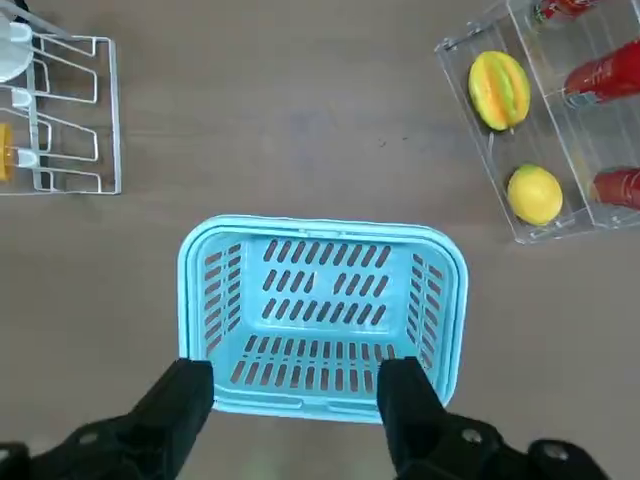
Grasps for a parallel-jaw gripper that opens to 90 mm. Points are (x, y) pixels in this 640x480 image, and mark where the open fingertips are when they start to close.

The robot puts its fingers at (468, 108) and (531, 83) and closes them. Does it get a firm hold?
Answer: Yes

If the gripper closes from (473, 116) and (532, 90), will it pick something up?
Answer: Yes

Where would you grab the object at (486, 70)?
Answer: [[466, 105], [530, 76]]

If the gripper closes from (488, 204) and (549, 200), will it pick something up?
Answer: No

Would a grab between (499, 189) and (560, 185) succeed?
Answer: Yes

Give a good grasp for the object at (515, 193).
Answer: [[525, 226], [535, 162]]

